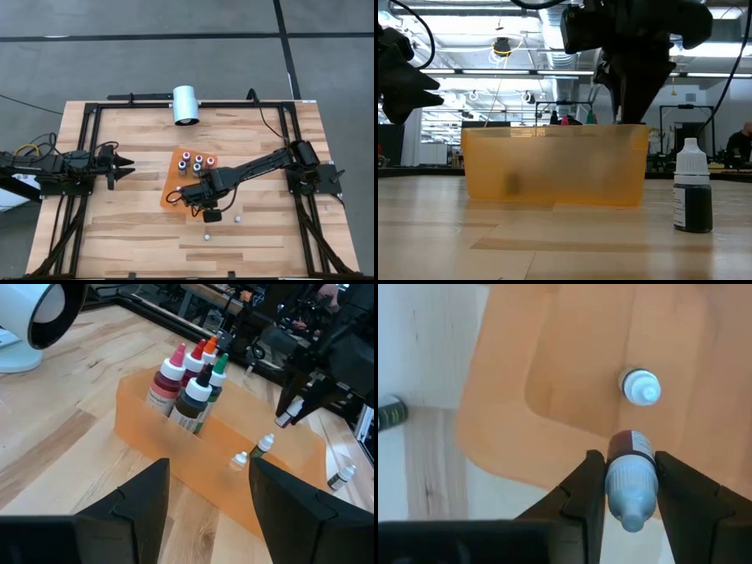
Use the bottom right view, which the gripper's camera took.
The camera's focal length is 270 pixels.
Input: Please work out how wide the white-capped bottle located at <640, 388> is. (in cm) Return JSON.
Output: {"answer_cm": 1.9}
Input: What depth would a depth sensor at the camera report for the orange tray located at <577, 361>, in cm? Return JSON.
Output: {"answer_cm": 16.4}
